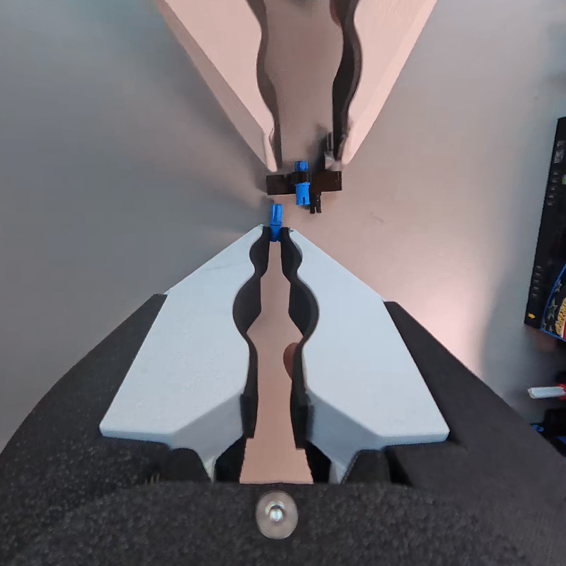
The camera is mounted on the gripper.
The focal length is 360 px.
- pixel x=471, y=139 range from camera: 15 cm
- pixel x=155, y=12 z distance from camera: 13 cm
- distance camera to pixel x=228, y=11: 8 cm
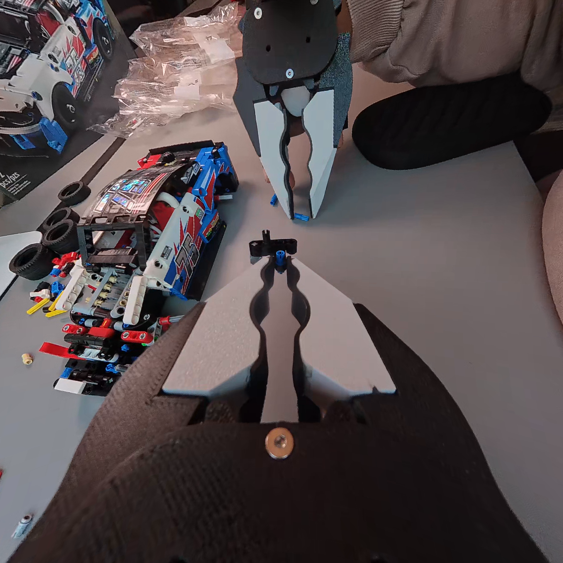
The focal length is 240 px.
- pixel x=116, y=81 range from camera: 49 cm
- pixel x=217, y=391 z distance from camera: 6 cm
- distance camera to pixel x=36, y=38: 38 cm
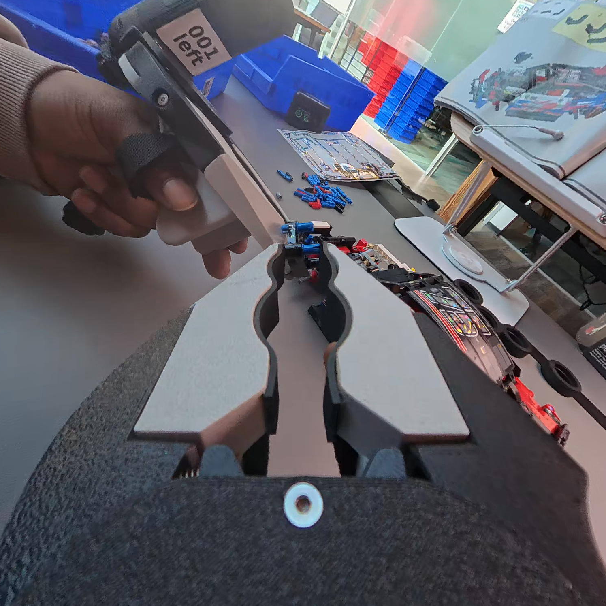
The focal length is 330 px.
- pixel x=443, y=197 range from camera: 356 cm
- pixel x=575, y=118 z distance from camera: 37 cm
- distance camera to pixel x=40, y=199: 23 cm
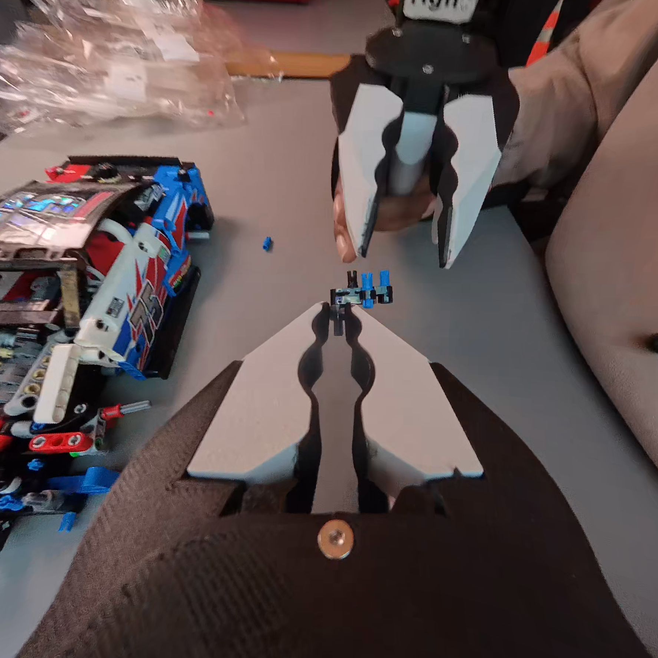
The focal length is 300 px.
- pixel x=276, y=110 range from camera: 44 cm
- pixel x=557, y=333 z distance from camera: 21 cm
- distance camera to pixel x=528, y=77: 26 cm
